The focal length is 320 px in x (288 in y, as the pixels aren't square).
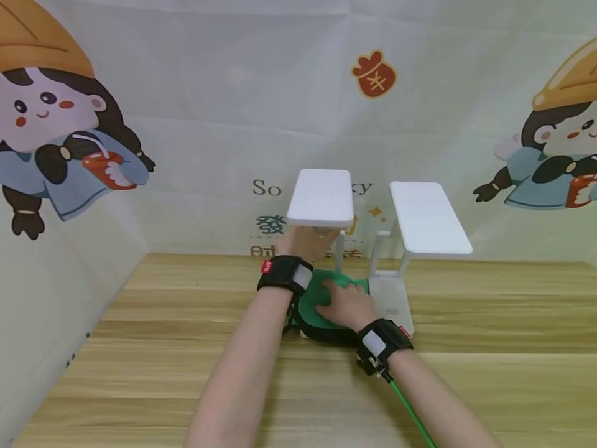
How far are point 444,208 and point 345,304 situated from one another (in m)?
0.229

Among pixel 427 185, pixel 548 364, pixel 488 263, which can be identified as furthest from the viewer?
pixel 488 263

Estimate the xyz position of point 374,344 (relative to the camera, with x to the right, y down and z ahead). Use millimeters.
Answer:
(102, 178, 420)

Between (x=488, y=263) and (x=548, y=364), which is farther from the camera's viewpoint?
(x=488, y=263)

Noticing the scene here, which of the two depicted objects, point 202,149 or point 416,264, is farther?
point 416,264

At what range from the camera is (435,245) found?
330 millimetres

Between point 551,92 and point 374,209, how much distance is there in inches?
13.20

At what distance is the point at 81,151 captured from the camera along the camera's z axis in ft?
1.853

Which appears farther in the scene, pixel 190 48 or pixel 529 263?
pixel 529 263

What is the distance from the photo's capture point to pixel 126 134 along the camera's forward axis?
1.806 feet

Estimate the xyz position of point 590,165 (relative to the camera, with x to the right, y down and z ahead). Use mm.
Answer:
(496, -112, 501)

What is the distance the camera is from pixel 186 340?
0.566m

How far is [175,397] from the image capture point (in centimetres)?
48.3

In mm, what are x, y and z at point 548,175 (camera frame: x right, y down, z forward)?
(436, -94, 522)

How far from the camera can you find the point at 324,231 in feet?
1.756

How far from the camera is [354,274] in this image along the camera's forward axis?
0.667 metres

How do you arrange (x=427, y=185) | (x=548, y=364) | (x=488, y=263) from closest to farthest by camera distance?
(x=427, y=185) → (x=548, y=364) → (x=488, y=263)

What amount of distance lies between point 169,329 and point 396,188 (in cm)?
47.1

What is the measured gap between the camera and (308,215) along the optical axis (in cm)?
35.0

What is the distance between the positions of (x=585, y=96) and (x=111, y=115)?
0.703 metres

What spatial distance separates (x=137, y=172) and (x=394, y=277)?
52.3 cm

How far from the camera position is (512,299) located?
0.597m

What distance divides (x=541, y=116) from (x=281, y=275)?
45.8 centimetres
